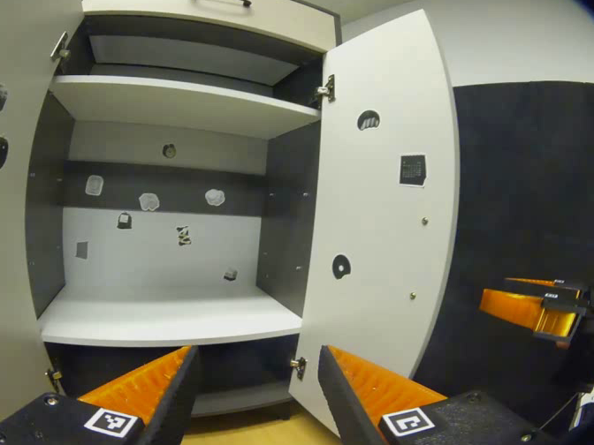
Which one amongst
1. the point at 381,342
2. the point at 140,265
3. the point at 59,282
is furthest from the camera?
the point at 140,265

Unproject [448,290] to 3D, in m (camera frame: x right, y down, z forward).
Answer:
(0.584, 0.287, 0.937)

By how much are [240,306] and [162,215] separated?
0.301 metres

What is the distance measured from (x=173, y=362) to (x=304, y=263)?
0.427 metres

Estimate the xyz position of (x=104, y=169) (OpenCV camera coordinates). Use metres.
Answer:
(-0.430, -0.140, 0.522)

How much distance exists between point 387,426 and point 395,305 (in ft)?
0.903

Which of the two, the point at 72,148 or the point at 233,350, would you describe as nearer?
the point at 72,148

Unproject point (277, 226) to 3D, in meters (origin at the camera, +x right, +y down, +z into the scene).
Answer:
(-0.046, 0.010, 0.655)

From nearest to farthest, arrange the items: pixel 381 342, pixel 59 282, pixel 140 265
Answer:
pixel 381 342
pixel 59 282
pixel 140 265

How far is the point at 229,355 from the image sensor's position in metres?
0.635

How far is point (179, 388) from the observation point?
0.093 metres

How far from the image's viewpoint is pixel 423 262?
11.63 inches

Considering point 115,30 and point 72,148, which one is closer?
point 115,30

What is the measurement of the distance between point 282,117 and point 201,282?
0.488 m

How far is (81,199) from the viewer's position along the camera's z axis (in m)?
0.498

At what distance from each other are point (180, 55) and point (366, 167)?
50.3cm

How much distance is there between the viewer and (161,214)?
0.605 m

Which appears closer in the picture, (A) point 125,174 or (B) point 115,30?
(B) point 115,30

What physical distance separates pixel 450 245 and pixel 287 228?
382 mm

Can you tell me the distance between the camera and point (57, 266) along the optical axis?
0.436 m

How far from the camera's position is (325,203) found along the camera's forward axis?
18.37 inches

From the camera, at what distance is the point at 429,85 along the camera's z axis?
28.8cm

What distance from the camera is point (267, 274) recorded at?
2.243 feet
